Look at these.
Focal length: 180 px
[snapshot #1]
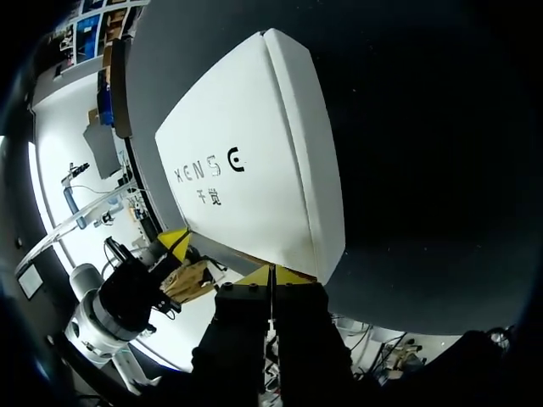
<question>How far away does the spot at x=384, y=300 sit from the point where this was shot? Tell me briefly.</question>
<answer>It's roughly 11 cm from the lens.</answer>
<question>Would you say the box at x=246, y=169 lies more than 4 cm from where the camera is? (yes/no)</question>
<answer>yes</answer>
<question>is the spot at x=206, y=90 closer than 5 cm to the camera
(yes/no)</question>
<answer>no</answer>
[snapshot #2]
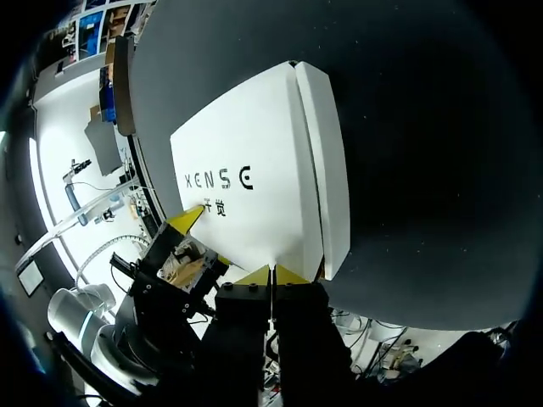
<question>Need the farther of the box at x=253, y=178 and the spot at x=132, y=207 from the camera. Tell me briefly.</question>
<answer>I think the spot at x=132, y=207.</answer>
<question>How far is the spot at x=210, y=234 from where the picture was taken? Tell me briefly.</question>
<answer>About 17 cm from the camera.</answer>
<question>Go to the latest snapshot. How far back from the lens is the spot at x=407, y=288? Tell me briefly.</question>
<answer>11 cm from the camera.</answer>
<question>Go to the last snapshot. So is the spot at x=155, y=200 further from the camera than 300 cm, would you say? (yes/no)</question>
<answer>no</answer>
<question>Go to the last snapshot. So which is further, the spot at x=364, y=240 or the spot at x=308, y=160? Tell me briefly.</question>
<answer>The spot at x=364, y=240 is further away.</answer>
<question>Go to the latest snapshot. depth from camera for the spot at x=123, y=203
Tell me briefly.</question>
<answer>Roughly 202 cm.</answer>
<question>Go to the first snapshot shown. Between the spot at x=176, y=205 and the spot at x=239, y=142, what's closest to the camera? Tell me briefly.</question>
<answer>The spot at x=239, y=142 is nearer the lens.</answer>
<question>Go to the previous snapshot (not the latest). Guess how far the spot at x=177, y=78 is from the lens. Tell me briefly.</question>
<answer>About 17 cm.</answer>
